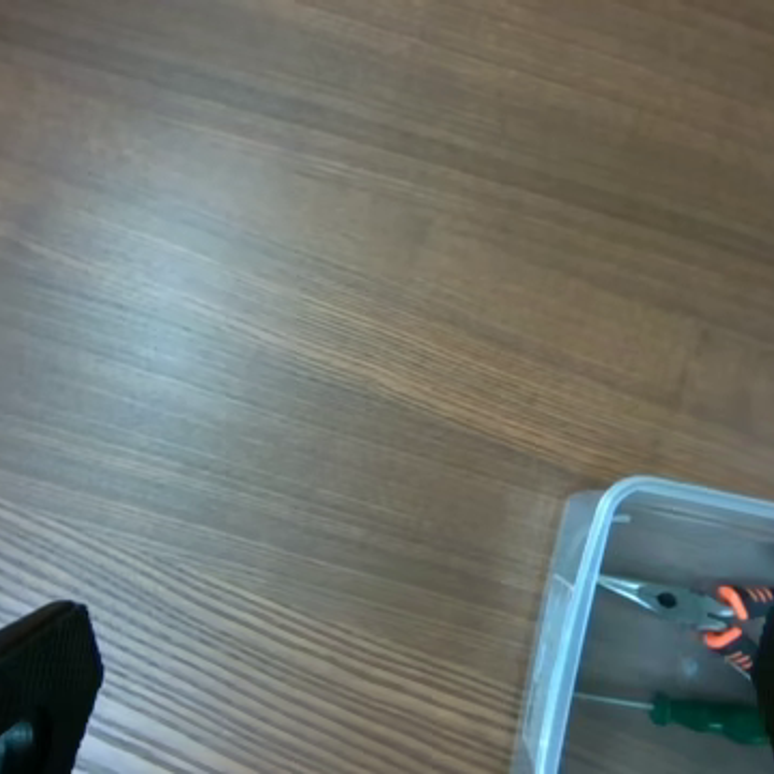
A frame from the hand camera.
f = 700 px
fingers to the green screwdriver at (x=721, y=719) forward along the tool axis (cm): 18.2
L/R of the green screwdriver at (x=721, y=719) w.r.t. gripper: right
